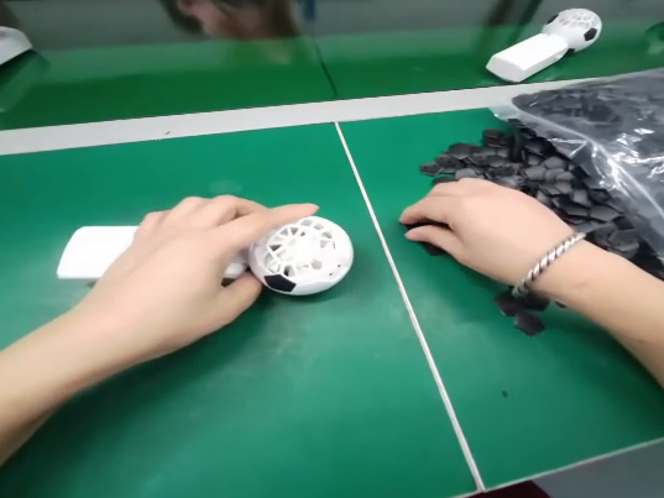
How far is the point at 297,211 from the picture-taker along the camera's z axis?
235 mm

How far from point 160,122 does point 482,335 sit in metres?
0.342

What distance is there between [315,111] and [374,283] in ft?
0.701

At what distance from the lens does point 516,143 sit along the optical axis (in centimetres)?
31.8

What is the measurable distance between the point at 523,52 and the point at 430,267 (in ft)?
1.157

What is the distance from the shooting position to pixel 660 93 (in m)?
0.283

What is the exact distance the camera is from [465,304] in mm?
270

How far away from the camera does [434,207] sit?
24.1cm

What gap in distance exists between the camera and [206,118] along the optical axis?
13.12 inches

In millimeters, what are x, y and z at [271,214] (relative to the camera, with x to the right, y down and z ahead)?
(-35, -28, 227)

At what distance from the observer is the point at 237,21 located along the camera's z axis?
109.7 cm

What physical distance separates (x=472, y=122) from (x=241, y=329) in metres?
0.313

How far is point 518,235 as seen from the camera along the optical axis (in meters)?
0.210

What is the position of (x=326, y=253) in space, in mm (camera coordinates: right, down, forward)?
(-2, 2, 235)

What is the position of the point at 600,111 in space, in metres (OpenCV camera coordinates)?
(0.229, -0.153, 0.289)

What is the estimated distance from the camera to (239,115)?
1.098 feet
